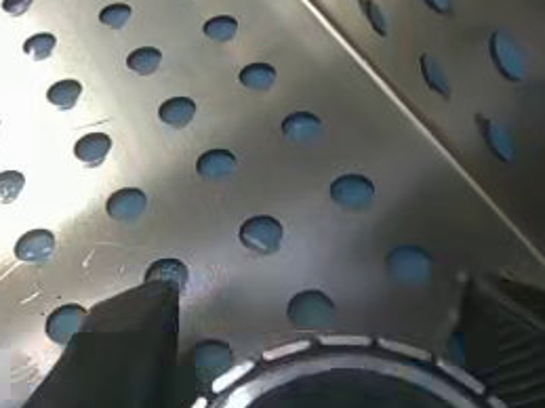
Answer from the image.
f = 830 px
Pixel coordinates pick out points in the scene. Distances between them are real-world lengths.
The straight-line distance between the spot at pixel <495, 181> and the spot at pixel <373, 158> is 0.018 metres.
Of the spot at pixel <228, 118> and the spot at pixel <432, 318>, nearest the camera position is the spot at pixel <432, 318>.
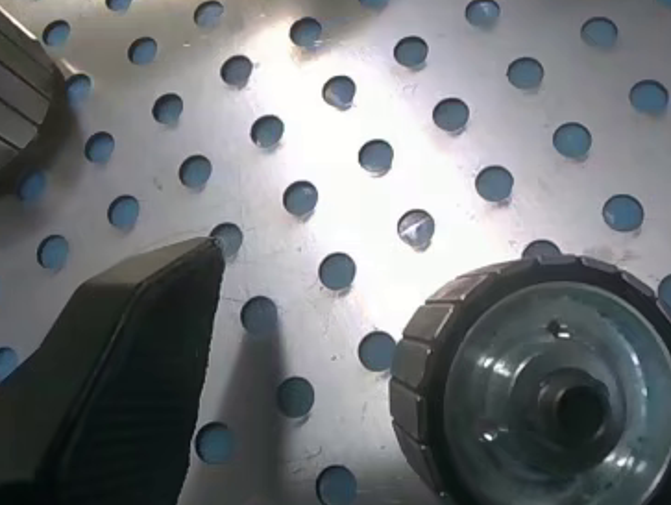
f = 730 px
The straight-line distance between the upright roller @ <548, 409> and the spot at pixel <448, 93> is 0.059 metres.
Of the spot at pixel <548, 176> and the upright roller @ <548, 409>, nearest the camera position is the upright roller @ <548, 409>.
